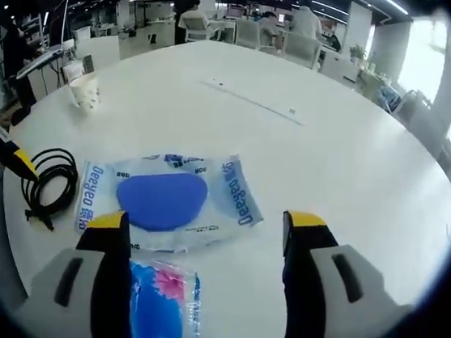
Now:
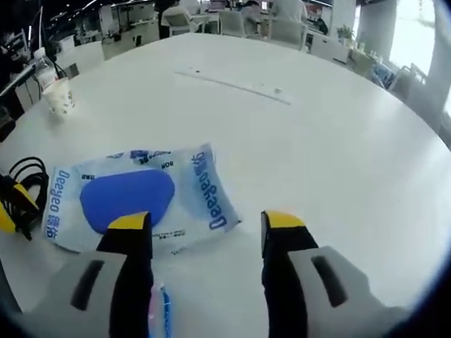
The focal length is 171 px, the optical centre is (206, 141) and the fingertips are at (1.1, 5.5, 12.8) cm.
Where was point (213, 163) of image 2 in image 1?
[241, 172]
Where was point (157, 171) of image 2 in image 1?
[191, 174]
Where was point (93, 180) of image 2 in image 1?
[128, 178]
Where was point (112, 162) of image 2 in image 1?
[147, 163]
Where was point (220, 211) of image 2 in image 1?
[248, 211]
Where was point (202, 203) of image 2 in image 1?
[232, 204]
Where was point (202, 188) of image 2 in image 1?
[232, 192]
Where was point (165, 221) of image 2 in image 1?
[201, 218]
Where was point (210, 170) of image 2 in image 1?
[239, 177]
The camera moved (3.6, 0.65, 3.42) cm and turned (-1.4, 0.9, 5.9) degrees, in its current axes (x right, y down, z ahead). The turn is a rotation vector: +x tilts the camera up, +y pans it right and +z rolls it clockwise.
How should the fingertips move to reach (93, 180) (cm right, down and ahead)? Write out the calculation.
In image 1: (128, 178)
Lens distortion: too large to triangulate
Depth by eye ≈ 16.4 cm
Right of the camera ≈ -13.1 cm
Down from the camera ≈ 4.6 cm
Offset = (right, down, depth) − fingertips = (-13.1, 4.6, 16.4) − (1.1, 5.5, 12.8) = (-14.2, -0.9, 3.6) cm
Between the fingers? no
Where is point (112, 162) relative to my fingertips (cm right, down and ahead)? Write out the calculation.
In image 1: (147, 163)
Lens distortion: too large to triangulate
Depth by eye ≈ 18.5 cm
Right of the camera ≈ -11.4 cm
Down from the camera ≈ 2.6 cm
Offset = (right, down, depth) − fingertips = (-11.4, 2.6, 18.5) − (1.1, 5.5, 12.8) = (-12.5, -2.9, 5.7) cm
Between the fingers? no
